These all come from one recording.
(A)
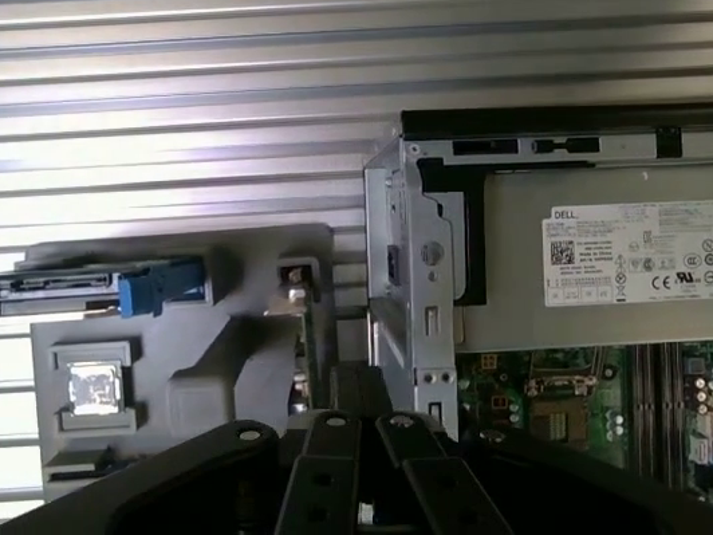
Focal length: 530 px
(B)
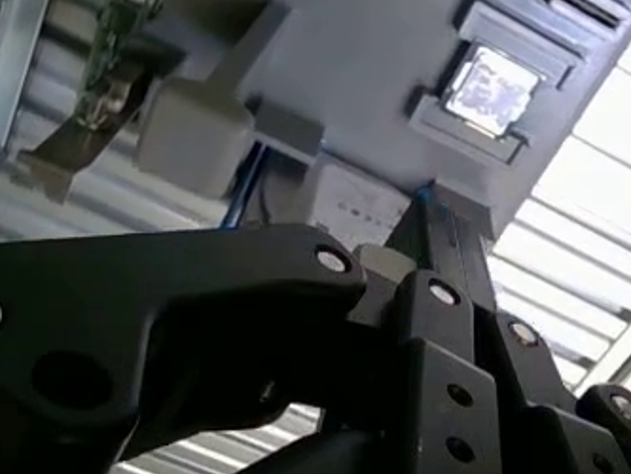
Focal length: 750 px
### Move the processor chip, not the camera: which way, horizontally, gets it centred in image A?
right

